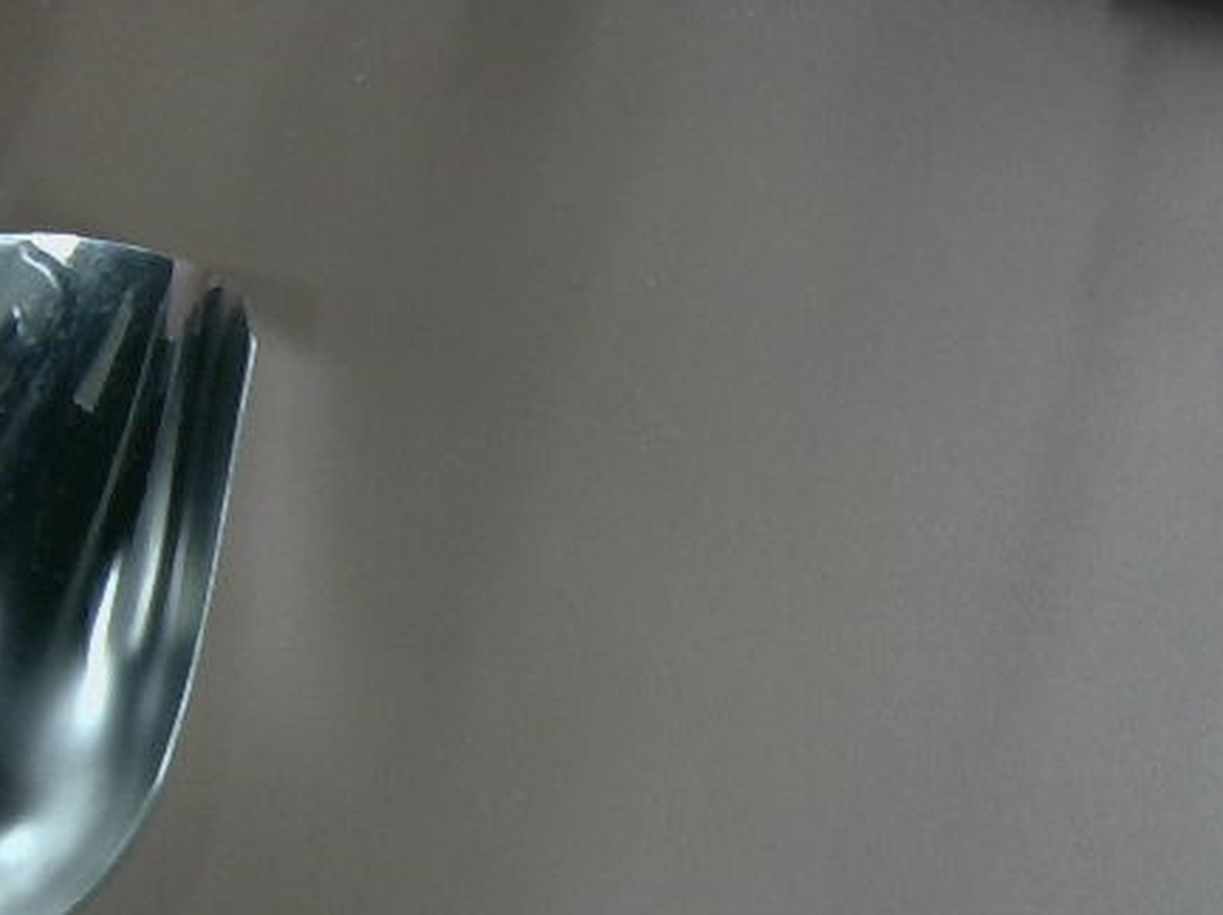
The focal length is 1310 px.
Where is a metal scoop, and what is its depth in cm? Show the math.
Position in the image: (69, 365)
Endpoints: (74, 238), (74, 905)
Size in the image = 905 - 238 = 667 px
Real size ~ 13.2 cm
Depth = focal length * real size / size in the image = 1310 * 13.2 / 667 = 25.9 cm
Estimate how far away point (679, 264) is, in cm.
29.1
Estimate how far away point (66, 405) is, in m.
0.264
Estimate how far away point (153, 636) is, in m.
0.256
